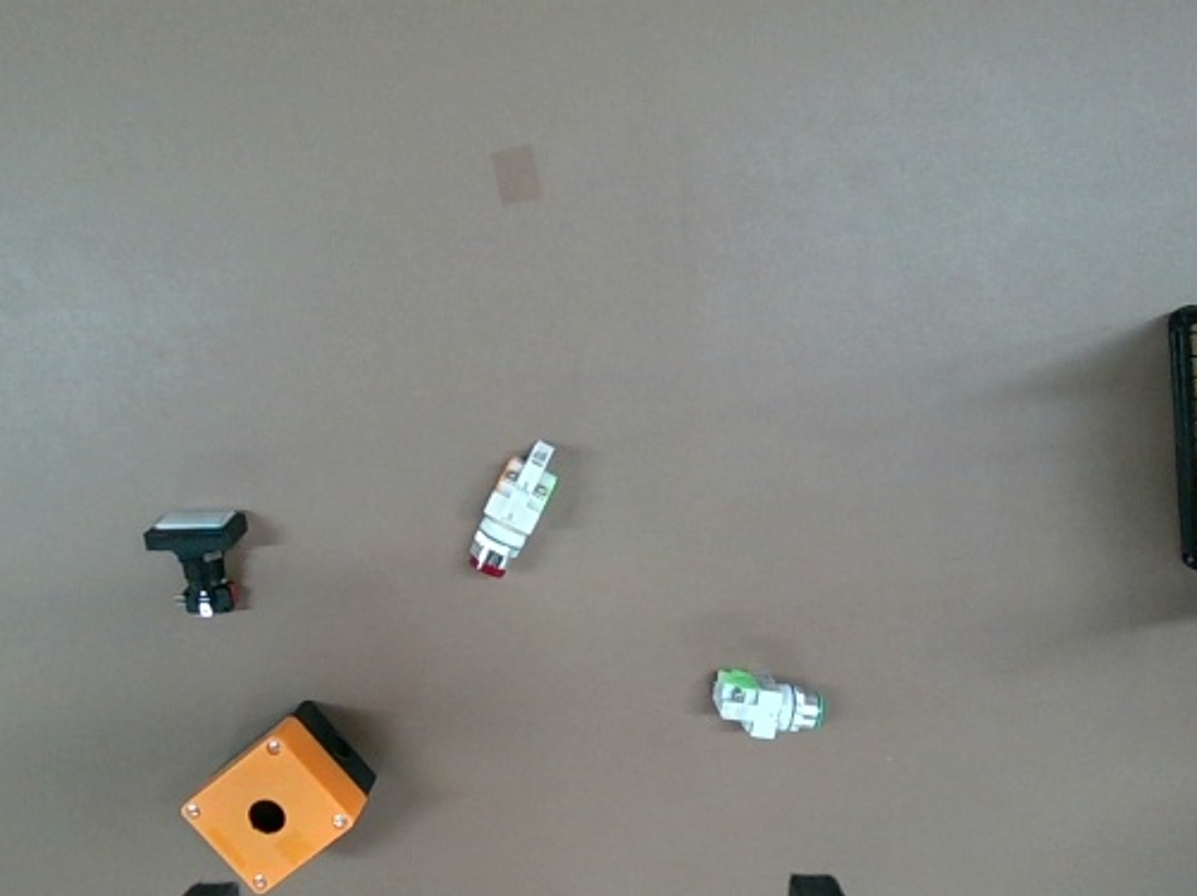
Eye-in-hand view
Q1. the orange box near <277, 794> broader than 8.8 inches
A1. nope

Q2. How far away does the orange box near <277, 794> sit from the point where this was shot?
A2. Close to 0.530 metres.

